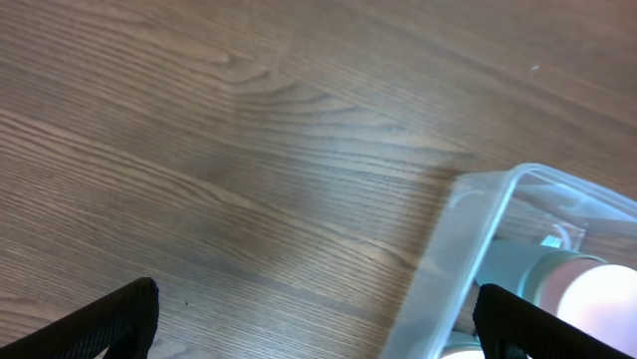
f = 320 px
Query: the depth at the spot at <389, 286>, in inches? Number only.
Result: 13.3
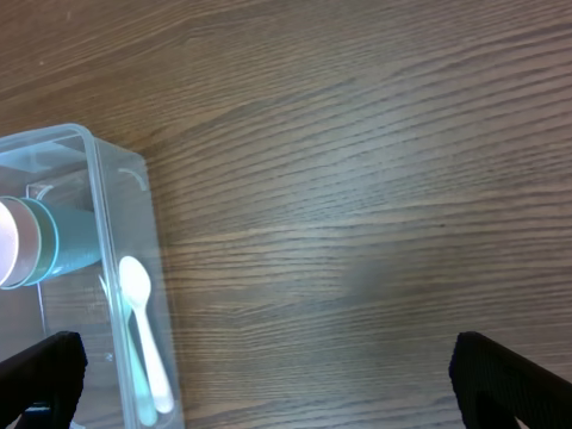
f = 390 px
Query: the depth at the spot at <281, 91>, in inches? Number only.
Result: 14.2
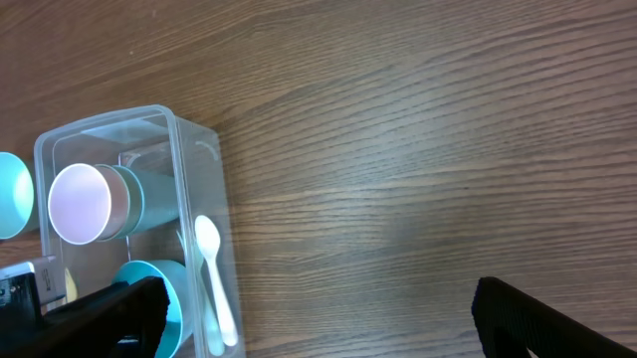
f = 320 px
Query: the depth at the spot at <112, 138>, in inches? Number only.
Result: 15.3
